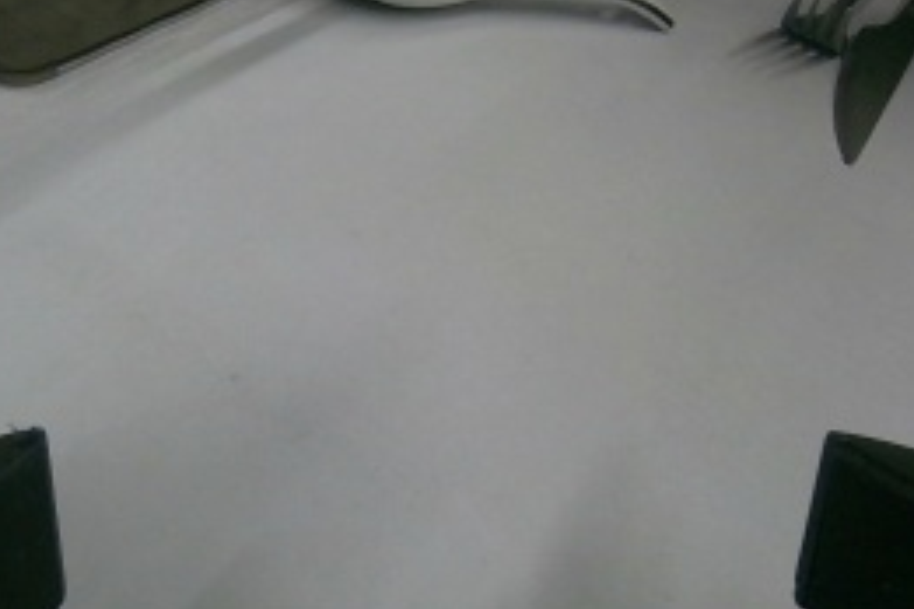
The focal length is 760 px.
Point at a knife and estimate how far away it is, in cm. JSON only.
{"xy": [877, 54], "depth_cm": 27.3}
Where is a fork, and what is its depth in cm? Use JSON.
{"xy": [817, 29], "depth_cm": 27.7}
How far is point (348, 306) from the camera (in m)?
0.17
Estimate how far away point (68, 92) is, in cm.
19.4
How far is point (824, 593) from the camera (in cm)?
7.7
